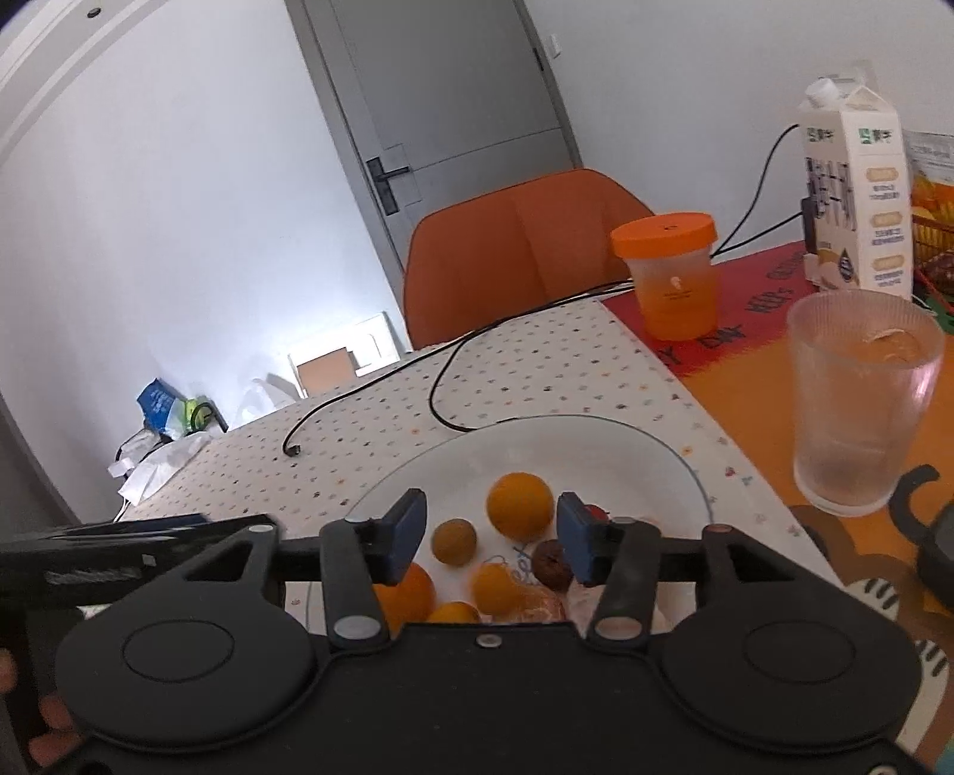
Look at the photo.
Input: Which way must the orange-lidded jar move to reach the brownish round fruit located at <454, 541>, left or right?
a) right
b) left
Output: b)
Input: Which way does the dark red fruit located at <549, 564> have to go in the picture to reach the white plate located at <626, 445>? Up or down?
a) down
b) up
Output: b)
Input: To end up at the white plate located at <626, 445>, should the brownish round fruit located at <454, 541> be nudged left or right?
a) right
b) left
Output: a)
